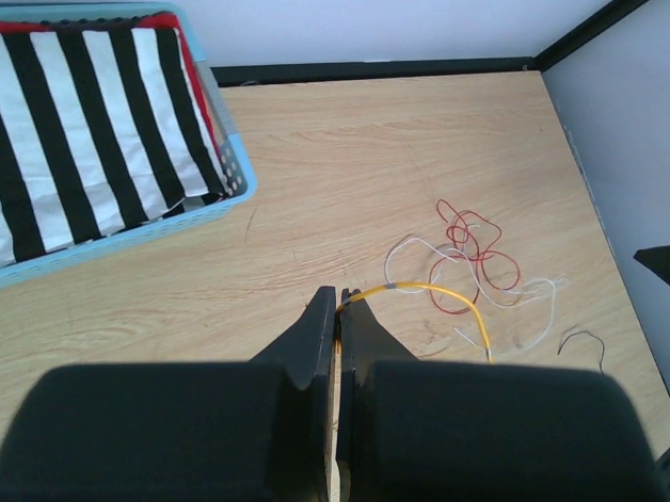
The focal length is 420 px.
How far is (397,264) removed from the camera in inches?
21.39

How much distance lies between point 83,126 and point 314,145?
257 mm

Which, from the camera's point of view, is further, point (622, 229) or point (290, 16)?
point (622, 229)

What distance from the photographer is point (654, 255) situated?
1.612 feet

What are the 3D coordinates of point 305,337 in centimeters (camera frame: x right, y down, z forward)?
(-0.7, 2.0, 9.5)

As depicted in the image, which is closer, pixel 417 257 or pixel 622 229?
pixel 417 257

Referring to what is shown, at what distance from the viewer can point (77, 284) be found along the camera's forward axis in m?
0.384

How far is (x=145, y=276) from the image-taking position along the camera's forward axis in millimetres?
411

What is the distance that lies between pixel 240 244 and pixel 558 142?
2.037 ft

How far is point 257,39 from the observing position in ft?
1.634

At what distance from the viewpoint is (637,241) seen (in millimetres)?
780

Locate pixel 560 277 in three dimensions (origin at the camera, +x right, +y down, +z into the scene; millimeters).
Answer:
(368, 43, 675)

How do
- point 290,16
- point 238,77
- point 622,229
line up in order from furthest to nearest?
1. point 622,229
2. point 238,77
3. point 290,16

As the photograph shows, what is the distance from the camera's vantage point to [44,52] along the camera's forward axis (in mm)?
342

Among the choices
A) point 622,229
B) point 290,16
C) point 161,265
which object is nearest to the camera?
point 161,265

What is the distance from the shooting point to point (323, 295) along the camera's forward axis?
132 millimetres

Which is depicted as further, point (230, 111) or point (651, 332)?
point (651, 332)

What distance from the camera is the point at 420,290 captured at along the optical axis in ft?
1.805

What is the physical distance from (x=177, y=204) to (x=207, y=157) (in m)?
0.065

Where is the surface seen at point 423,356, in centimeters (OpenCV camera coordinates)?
(11.2, 13.4, 52.8)

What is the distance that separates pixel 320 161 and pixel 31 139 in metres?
0.299

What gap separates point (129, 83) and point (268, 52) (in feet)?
0.684

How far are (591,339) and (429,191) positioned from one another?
0.373 meters
